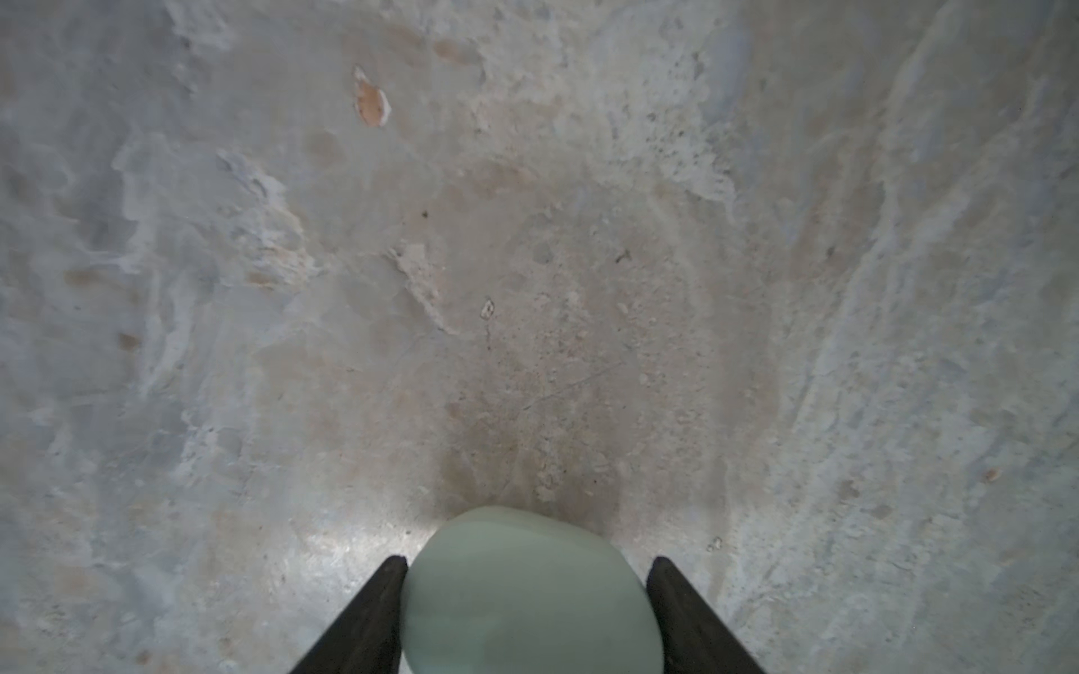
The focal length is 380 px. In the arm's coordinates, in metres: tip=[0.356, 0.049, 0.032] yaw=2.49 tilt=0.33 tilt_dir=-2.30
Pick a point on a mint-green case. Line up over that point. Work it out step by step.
Mint-green case: at (528, 595)
Spot straight below the gripper: (524, 573)
Offset right in the image ≈ 0.000 m
Offset up in the image ≈ 0.008 m (measured parallel to the ground, though from here the point appears below the landing spot)
Image right, in the arm's axes = (cos(yaw), sin(yaw)) = (cos(2.49), sin(2.49)) = (-0.795, 0.606)
Image up, in the arm's axes = (-sin(yaw), cos(yaw)) = (-0.606, -0.795)
Move = offset right × image right + offset up × image up = 0.000 × (-0.795, 0.606) + 0.008 × (-0.606, -0.795) = (-0.005, -0.006) m
New position = tip + move = (0.356, 0.049) + (-0.005, -0.006) = (0.351, 0.043) m
Length of the move = √((-0.005)² + (-0.006)²) = 0.008 m
Already lined up (within 0.02 m)? 0.008 < 0.02, so yes
